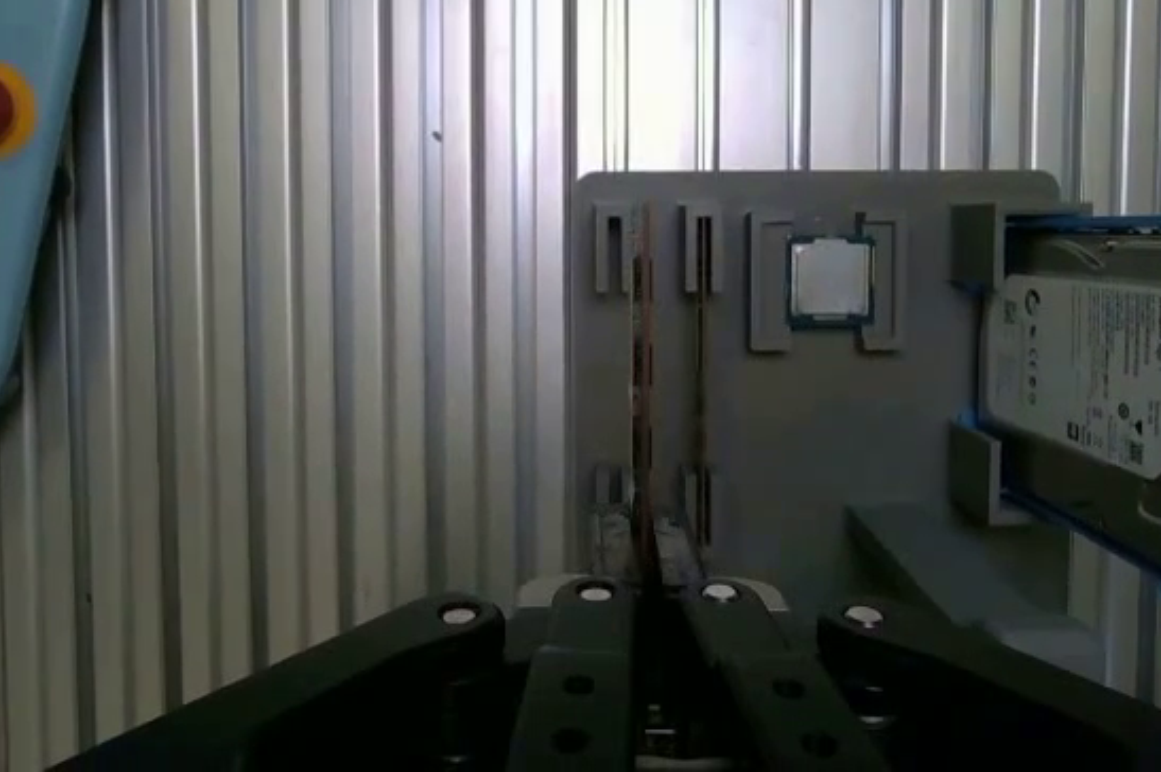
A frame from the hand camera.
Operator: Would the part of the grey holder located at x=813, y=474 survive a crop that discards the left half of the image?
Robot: yes
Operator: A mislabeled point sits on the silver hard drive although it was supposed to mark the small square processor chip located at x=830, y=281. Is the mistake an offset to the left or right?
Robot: right
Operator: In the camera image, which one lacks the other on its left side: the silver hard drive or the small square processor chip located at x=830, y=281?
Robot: the small square processor chip
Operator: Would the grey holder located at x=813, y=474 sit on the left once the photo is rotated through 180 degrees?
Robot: yes
